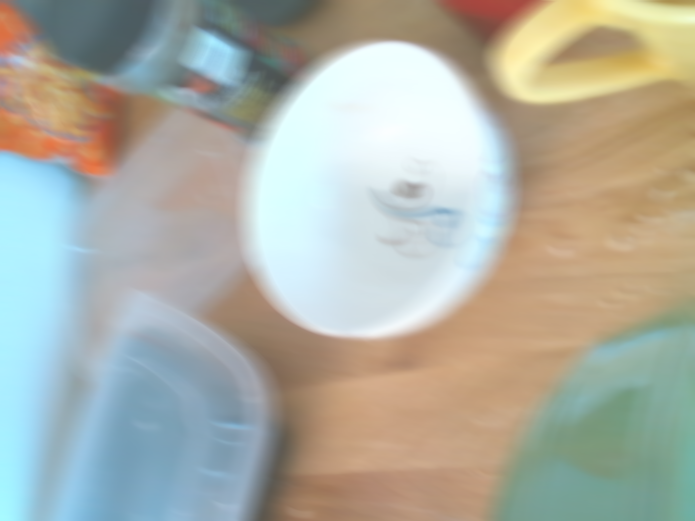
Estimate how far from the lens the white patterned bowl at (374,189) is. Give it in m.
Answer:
0.367 meters
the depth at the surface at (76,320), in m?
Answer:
0.548 meters
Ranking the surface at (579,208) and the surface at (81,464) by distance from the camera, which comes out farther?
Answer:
the surface at (81,464)
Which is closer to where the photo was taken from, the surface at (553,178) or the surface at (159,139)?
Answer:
the surface at (553,178)
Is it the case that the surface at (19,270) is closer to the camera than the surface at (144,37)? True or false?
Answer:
false
